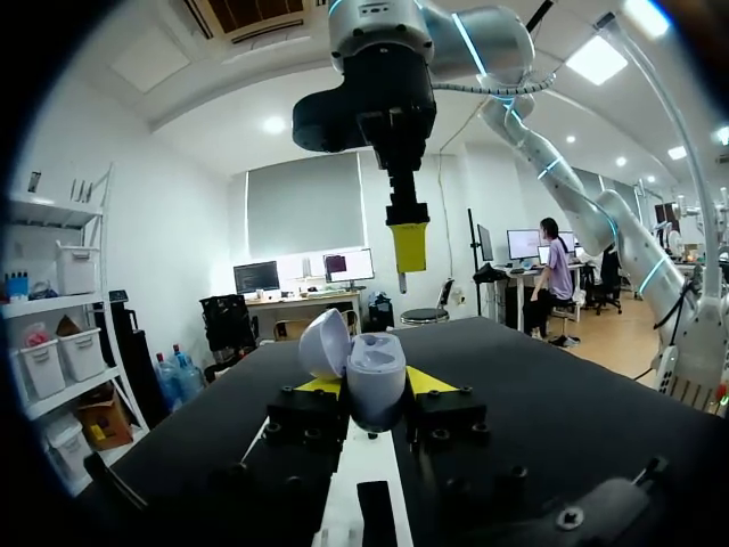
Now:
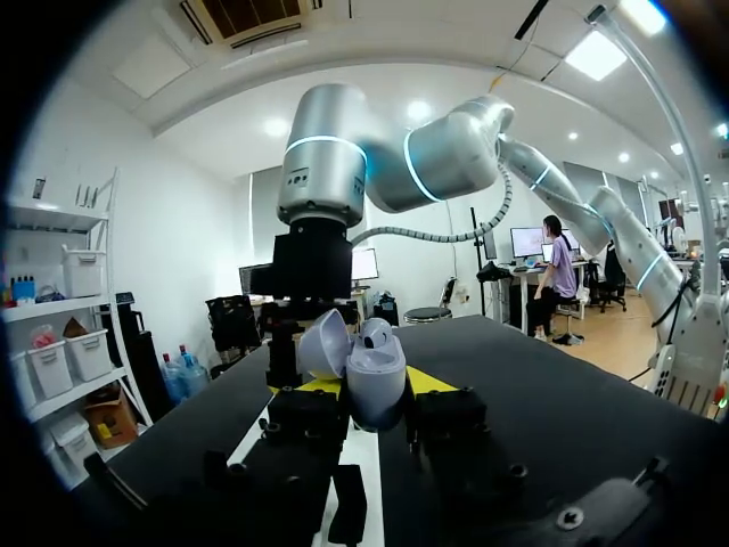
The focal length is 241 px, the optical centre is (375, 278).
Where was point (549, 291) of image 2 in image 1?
[545, 293]
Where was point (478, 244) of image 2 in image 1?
[475, 245]
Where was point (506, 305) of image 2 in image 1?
[502, 307]
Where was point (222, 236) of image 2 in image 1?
[217, 234]
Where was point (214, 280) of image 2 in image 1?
[209, 279]
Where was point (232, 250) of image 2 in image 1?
[227, 248]
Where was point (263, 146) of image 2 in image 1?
[261, 143]
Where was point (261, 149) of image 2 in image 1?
[259, 147]
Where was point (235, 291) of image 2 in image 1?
[229, 290]
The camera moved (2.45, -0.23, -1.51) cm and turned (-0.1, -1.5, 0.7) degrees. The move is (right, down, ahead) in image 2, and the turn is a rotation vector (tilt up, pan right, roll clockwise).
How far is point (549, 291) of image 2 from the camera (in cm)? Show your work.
Same point in image 1: (545, 293)
Lens distortion: too large to triangulate
Estimated depth: about 173.9 cm
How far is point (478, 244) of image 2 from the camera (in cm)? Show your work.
Same point in image 1: (475, 245)
Lens distortion: too large to triangulate
Estimated depth: about 228.6 cm
